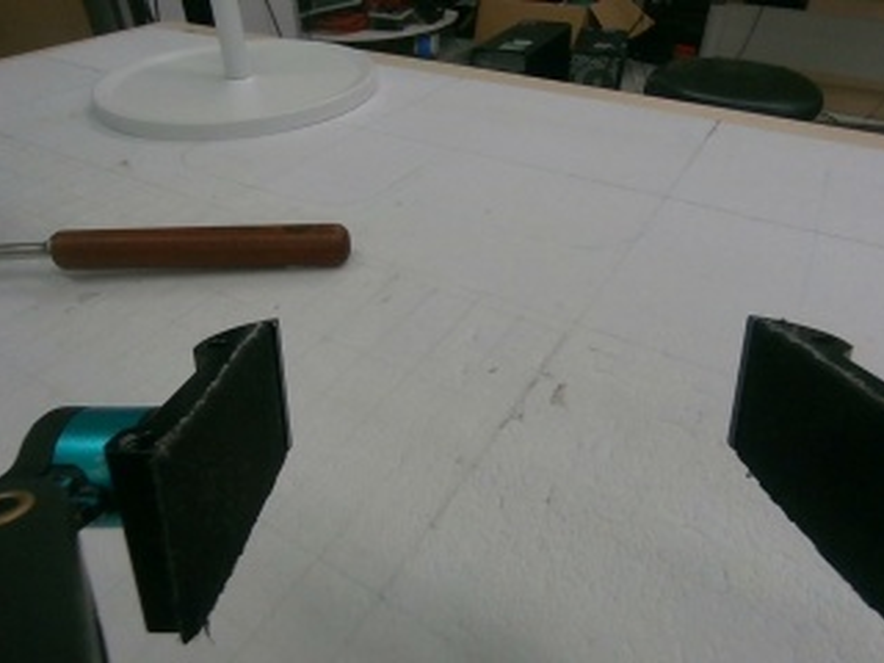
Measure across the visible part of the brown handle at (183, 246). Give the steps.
True size ~ 12.3 cm
Edge pixels: (51, 248), (349, 245)
Size in pixels = sqrt((349 - 51)**2 + (248 - 245)**2) = 298 px
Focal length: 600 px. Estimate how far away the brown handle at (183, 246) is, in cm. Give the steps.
Depth = focal length * true size / size in pixels = 600 * 12.3 / 298 = 24.8 cm
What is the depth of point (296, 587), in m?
0.152
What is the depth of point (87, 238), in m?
0.250
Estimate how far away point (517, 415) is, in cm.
19.6
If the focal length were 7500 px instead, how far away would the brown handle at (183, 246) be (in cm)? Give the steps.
Depth = focal length * true size / size in pixels = 7500 * 12.3 / 298 = 309.6 cm
